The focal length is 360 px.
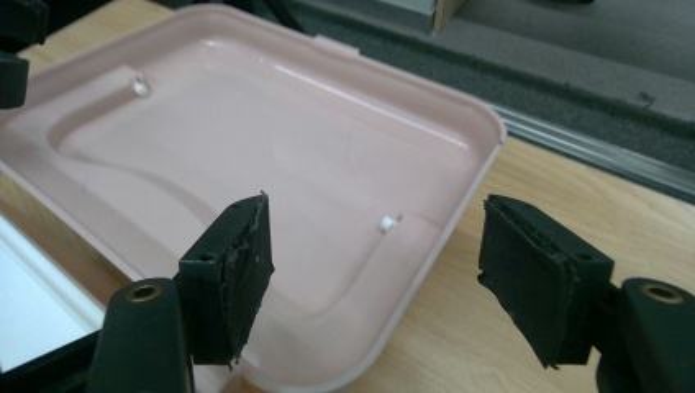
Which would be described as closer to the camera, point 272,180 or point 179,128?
point 272,180

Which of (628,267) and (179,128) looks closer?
(179,128)

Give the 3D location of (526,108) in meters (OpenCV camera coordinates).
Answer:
(0.576, -0.282, 1.126)

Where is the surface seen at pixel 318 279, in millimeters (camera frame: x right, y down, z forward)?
(-10, 32, 137)

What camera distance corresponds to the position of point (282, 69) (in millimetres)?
217

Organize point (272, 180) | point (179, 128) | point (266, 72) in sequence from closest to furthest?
point (272, 180) < point (179, 128) < point (266, 72)

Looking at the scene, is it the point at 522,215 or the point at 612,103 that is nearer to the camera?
the point at 522,215

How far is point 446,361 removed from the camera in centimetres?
20.3

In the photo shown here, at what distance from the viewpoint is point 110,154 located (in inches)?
7.03

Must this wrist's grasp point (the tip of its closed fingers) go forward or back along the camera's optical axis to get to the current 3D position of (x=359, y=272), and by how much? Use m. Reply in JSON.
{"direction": "forward", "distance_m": 0.019}

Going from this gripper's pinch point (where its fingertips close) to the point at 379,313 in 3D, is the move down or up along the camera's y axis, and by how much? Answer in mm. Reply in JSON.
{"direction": "down", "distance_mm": 30}

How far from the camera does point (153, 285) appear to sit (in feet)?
0.213

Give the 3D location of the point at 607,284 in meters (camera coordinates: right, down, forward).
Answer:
(0.048, 0.016, 0.065)

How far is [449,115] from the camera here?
177 mm

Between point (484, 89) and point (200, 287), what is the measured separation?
1282mm

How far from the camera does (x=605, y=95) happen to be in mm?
1137

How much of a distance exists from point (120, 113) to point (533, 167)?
0.934 feet

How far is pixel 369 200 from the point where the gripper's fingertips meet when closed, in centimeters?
4.8

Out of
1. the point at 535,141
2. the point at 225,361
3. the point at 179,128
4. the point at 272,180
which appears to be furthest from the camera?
the point at 535,141

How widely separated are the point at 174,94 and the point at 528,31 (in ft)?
4.950

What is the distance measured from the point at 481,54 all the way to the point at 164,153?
1351mm

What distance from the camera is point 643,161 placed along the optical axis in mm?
981

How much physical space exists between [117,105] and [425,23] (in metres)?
1.408

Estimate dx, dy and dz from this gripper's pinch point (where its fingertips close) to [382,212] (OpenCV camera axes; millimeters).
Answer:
(7, -2, 43)

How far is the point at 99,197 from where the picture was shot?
0.515ft

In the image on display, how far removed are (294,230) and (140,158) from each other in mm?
91

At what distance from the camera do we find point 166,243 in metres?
0.142
